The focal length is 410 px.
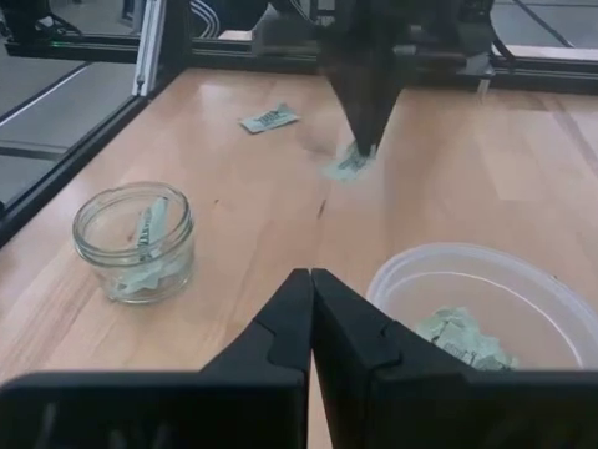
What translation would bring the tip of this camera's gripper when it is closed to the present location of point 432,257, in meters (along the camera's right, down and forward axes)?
(0.068, -0.001, 0.113)

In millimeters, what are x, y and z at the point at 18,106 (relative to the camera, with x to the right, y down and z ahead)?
(-1610, -675, 2205)

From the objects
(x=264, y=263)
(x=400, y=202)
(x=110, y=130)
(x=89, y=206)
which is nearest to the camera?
(x=89, y=206)

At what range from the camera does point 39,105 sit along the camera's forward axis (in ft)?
7.308

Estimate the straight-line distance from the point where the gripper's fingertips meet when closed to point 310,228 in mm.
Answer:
202

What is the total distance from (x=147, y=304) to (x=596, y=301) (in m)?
0.286

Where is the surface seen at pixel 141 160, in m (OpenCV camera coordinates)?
(-0.152, -0.062, 0.381)

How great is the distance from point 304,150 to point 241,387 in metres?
0.378

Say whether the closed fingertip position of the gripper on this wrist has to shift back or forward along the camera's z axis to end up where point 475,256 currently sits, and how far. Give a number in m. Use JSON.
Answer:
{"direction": "forward", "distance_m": 0.113}

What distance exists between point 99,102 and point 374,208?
7.805 feet

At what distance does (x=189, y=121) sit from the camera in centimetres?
44.5

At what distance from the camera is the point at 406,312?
0.744 ft

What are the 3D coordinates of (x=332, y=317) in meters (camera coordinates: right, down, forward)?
(0.007, 0.019, 0.083)

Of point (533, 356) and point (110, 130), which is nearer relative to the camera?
point (533, 356)

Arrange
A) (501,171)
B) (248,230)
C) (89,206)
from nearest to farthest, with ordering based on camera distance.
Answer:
(89,206)
(248,230)
(501,171)

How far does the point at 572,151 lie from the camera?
40.9cm

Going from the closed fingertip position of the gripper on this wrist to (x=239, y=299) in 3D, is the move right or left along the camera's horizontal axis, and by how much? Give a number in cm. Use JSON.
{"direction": "left", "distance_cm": 4.2}

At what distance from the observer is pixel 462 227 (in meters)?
0.317

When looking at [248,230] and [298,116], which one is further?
[298,116]

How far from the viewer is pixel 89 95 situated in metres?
2.327

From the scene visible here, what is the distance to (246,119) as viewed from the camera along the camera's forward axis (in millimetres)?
448

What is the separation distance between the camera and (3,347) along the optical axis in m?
0.223

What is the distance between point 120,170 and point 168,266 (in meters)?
0.169

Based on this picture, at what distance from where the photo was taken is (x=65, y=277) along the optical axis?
10.44 inches

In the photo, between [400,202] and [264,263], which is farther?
[400,202]

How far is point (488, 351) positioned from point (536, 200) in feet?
0.612

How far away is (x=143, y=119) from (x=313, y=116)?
0.192 m
